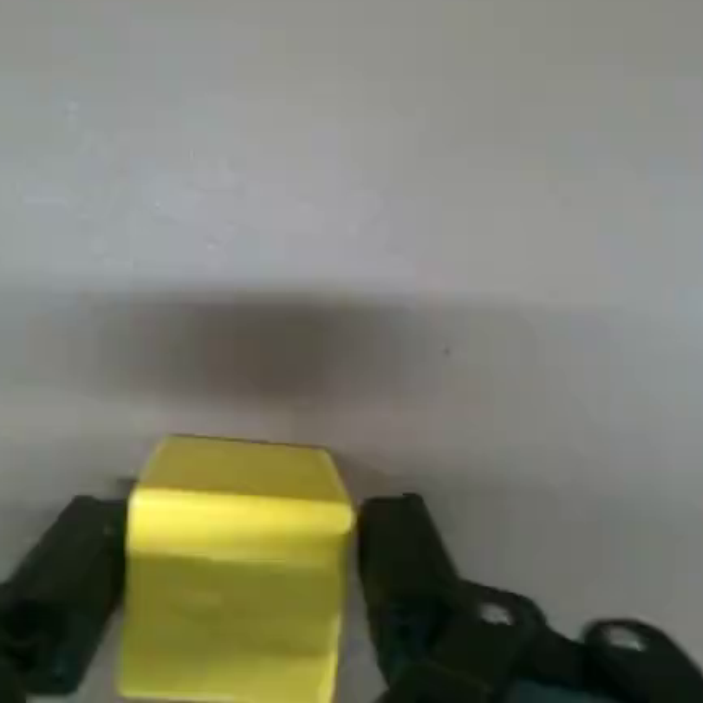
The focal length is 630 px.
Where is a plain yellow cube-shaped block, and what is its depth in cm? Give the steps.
Position in the image: (241, 525)
Opposite edges: (127, 565), (342, 578)
Apparent span = sqrt((342 - 127)^2 + (578 - 565)^2) = 215 px
Actual span: about 4.4 cm
Distance = focal length * actual span / apparent span = 630 * 4.4 / 215 = 12.9 cm
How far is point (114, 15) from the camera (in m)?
0.173
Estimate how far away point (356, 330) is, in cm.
18.3
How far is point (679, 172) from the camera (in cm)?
18.7
